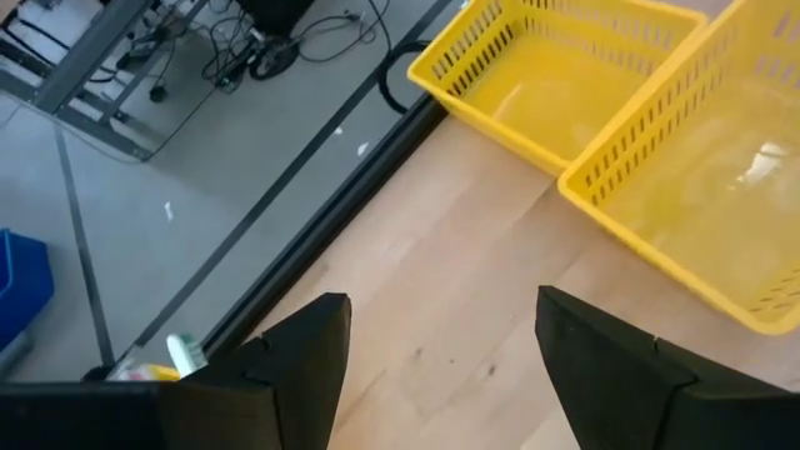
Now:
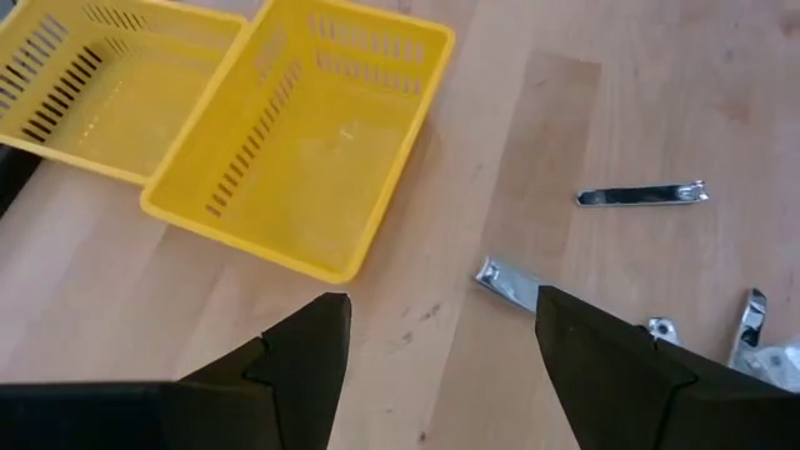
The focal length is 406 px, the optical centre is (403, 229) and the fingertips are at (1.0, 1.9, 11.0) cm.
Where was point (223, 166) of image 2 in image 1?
[621, 163]
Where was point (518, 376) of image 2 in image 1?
out of view
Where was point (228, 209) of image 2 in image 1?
[605, 202]
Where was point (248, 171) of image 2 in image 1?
[634, 171]
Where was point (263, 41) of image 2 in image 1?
[714, 41]
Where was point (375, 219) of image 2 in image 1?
out of view
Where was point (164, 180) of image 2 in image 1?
[581, 167]
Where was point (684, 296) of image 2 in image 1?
out of view
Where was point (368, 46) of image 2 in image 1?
out of view
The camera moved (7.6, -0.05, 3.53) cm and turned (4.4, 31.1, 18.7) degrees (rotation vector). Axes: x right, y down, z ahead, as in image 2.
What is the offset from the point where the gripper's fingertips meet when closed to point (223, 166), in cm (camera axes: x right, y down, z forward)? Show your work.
Same point in image 1: (621, 163)
Lens distortion: small
With the camera's turn undone = (621, 163) rotated by (-4.4, -31.1, -18.7) degrees = (362, 175)
Parallax in x = 362 − 223 = 139 px
Pixels from centre = 362 − 403 = -41 px
Depth = (focal length × move right − pixels from centre × move ahead) / parallax = (406 × 7.6 − (-41) × 3.53) / 139 = (3085.6 − (-144.73)) / 139 = 3230.33 / 139 = 23.2 cm
Right of the camera = (x − centre x) × depth / focal length = (223 − 403) × 23.2 / 406 = -10.3 cm
Down from the camera = (y − centre y) × depth / focal length = (166 − 229) × 23.2 / 406 = -3.6 cm
Offset = (right, down, depth) − fingertips = (-10.3, -3.6, 23.2) − (1.0, 1.9, 11.0) = (-11.3, -5.5, 12.2) cm
Between the fingers? no
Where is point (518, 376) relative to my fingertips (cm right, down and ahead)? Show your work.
Same point in image 1: out of view, so can't triangulate
Depth by eye ≈ 20.5 cm
Right of the camera = (x − centre x) × depth / focal length = (518 − 403) × 20.5 / 406 = 5.8 cm
Down from the camera = (y − centre y) × depth / focal length = (376 − 229) × 20.5 / 406 = 7.4 cm
Offset = (right, down, depth) − fingertips = (5.8, 7.4, 20.5) − (1.0, 1.9, 11.0) = (4.8, 5.5, 9.5) cm
Between the fingers? no
